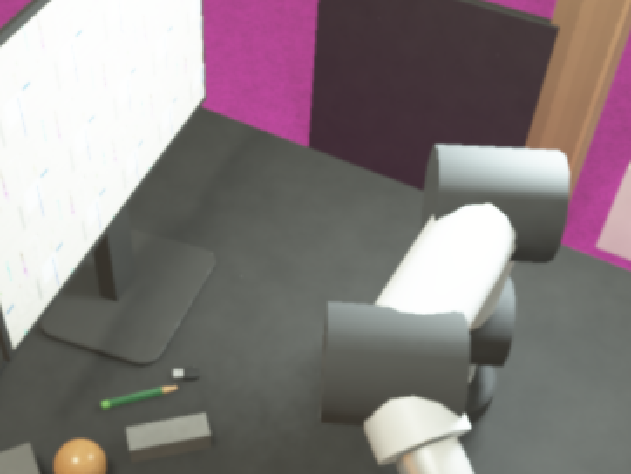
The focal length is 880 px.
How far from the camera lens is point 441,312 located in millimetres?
726

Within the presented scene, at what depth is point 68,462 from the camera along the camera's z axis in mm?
893

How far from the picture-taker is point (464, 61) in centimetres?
234.4

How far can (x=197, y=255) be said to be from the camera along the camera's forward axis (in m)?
1.202

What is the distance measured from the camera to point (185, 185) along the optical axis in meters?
1.328

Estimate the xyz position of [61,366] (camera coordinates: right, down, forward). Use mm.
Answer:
(-313, 159, 1054)

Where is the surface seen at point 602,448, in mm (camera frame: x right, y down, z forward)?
(322, 240, 1020)

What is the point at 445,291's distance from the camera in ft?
2.419

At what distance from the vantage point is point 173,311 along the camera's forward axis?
112.2cm

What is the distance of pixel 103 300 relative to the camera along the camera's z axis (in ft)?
3.702

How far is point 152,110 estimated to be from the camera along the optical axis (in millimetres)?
1068

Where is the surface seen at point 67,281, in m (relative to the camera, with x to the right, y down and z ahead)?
(-0.275, 0.048, 0.953)
